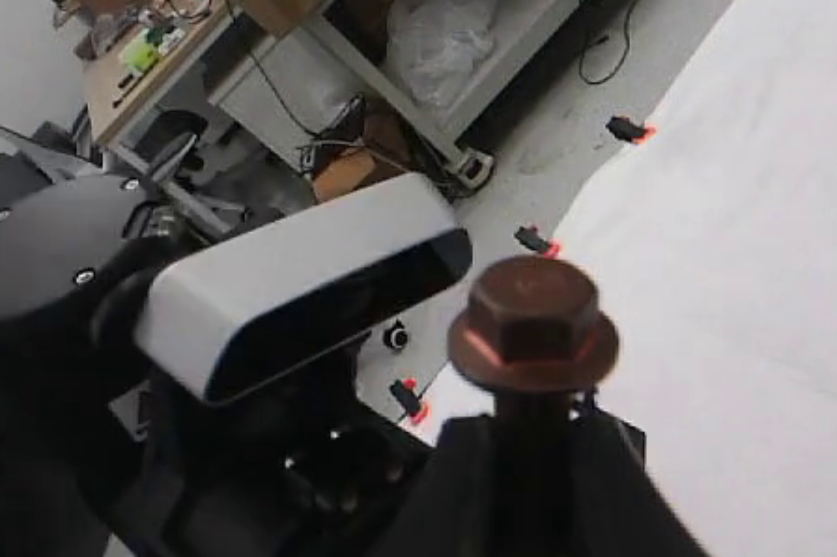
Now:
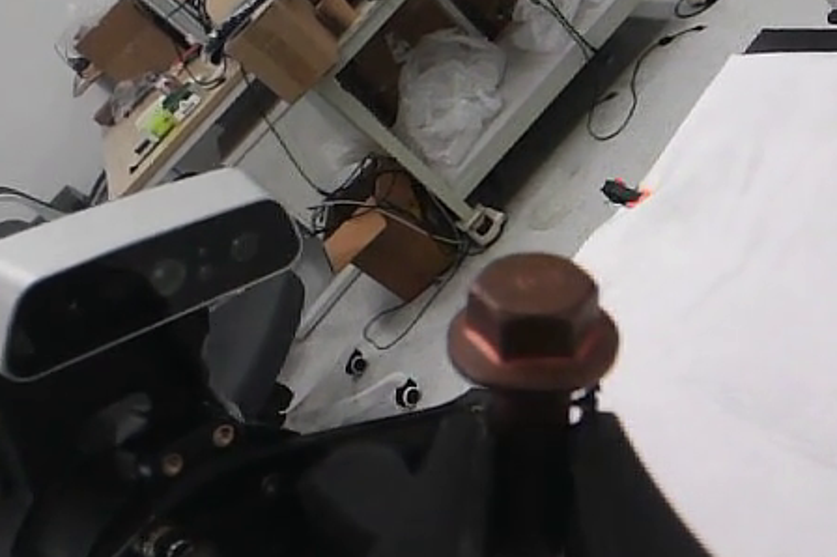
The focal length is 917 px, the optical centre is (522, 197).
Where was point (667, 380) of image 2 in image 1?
[674, 315]
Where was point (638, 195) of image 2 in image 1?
[643, 132]
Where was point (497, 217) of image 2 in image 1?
[487, 161]
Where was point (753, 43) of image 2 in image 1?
out of view
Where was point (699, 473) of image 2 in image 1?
[707, 406]
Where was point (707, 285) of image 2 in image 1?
[715, 221]
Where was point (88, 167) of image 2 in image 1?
[69, 101]
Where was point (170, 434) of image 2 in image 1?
moved
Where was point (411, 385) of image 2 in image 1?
[400, 328]
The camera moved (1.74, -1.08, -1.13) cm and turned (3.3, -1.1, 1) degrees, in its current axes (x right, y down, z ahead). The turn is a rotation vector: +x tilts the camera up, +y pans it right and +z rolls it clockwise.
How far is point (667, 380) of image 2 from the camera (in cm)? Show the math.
In image 1: (674, 315)
Lens distortion: small
With the camera's turn undone = (674, 315) rotated by (-3.3, 1.1, -1) degrees = (696, 367)
Shift in x = 696 − 667 = 29 px
Pixels from centre = 696 − 522 = 174 px
Depth = (focal length × move right − pixels from centre × move ahead) ÷ shift = (917 × 1.74 − 174 × (-1.13)) ÷ 29 = (1595.58 − (-196.62)) ÷ 29 = 1792.2 ÷ 29 = 61.8 cm
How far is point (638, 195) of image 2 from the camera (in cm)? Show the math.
In image 1: (643, 132)
Lens distortion: small
With the camera's turn undone = (643, 132) rotated by (-3.3, 1.1, -1) degrees = (660, 183)
Shift in x = 660 − 638 = 22 px
Pixels from centre = 660 − 522 = 138 px
Depth = (focal length × move right − pixels from centre × move ahead) ÷ shift = (917 × 1.74 − 138 × (-1.13)) ÷ 22 = (1595.58 − (-155.94)) ÷ 22 = 1751.52 ÷ 22 = 79.6 cm
